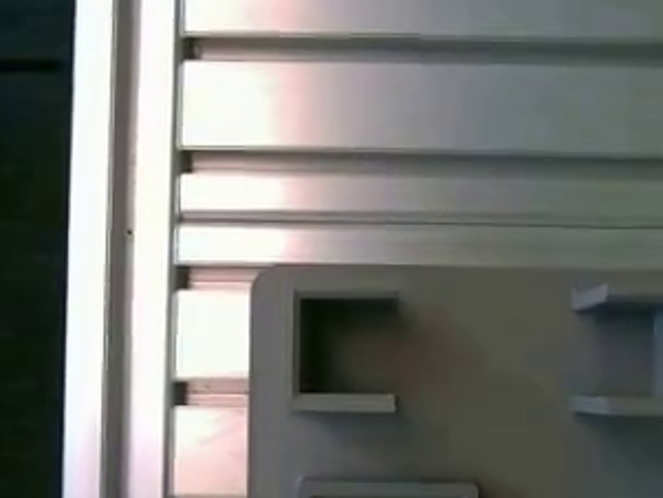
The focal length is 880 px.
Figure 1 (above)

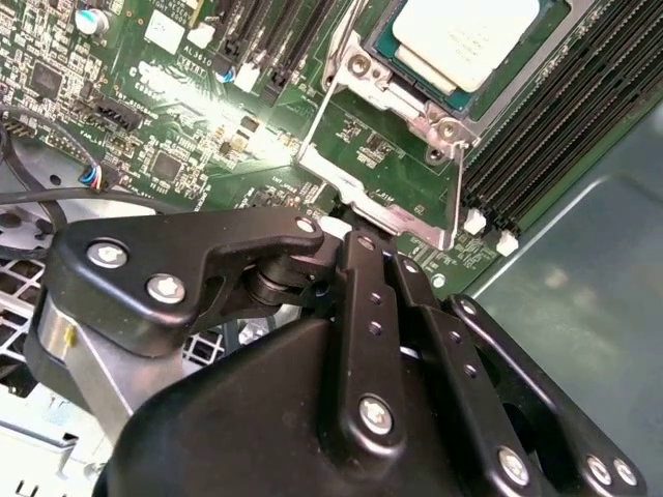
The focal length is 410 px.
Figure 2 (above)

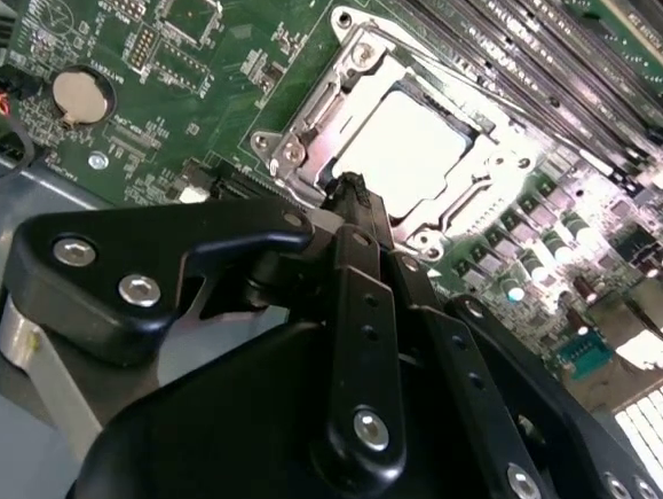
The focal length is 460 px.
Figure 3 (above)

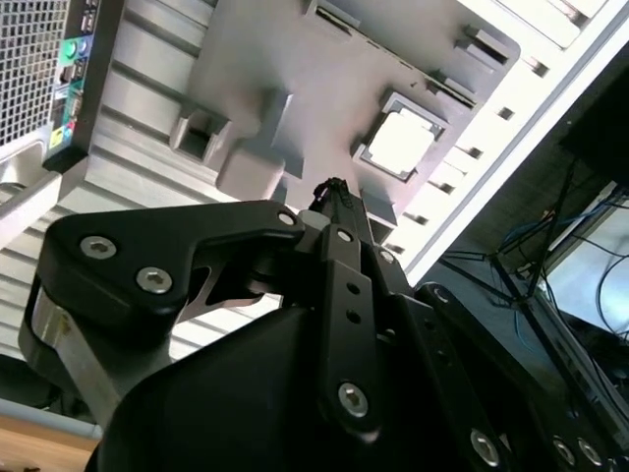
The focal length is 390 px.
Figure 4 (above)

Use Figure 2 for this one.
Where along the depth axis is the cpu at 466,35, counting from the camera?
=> 15.4cm
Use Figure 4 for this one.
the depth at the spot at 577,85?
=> 31.1cm
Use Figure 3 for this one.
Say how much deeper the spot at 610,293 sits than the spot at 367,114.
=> 6.0cm
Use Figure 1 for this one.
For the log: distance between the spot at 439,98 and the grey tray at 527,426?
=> 11.6cm
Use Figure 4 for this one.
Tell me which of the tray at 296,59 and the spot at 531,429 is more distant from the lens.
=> the tray at 296,59
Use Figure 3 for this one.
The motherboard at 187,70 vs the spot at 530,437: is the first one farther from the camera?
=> yes
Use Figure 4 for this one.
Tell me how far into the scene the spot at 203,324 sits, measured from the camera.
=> 45.9cm
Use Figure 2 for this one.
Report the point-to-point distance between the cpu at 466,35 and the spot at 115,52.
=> 14.1cm
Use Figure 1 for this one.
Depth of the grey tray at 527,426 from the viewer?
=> 28.5cm
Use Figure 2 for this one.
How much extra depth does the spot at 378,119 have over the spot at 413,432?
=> 10.5cm
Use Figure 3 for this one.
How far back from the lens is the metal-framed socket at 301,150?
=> 18.1cm
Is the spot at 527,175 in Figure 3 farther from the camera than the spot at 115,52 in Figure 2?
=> yes
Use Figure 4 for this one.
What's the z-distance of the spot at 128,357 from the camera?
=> 7.2cm
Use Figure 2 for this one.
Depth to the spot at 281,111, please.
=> 17.9cm
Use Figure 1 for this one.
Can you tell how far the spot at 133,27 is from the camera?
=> 32.0cm
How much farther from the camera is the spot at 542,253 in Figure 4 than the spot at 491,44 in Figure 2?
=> 96.7cm
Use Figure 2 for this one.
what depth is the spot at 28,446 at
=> 17.1cm
